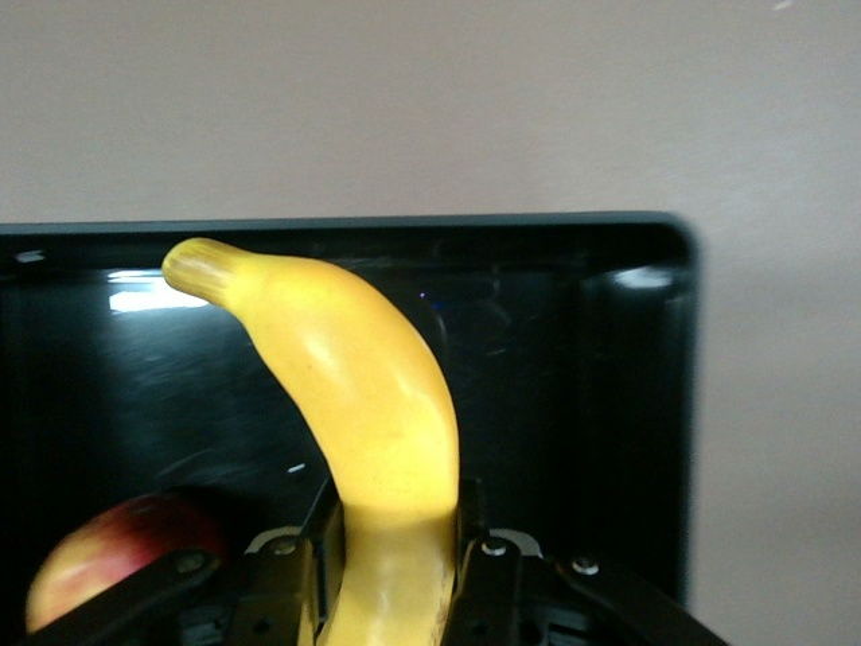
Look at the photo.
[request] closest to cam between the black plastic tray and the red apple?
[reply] The red apple.
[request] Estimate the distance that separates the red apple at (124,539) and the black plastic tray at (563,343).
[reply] 219 millimeters.
